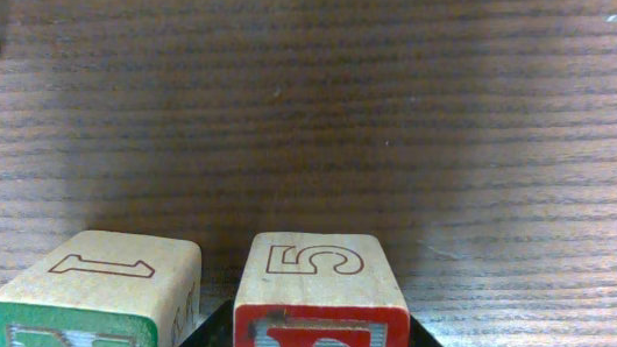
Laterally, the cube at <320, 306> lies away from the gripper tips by 0.003 m right.
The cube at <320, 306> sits 0.064 m from the camera.
